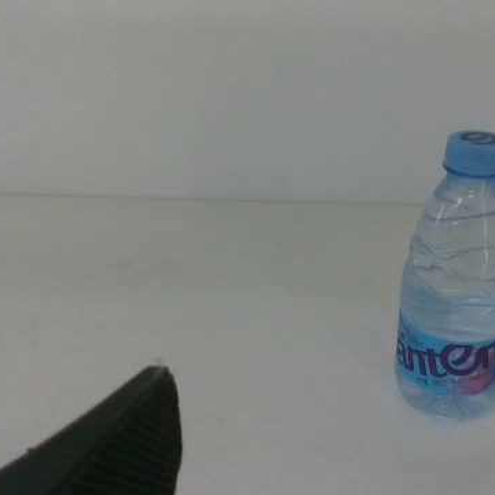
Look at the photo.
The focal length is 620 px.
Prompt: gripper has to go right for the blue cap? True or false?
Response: True.

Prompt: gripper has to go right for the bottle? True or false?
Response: True.

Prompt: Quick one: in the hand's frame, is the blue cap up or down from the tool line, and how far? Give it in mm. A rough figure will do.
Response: Up 10 mm.

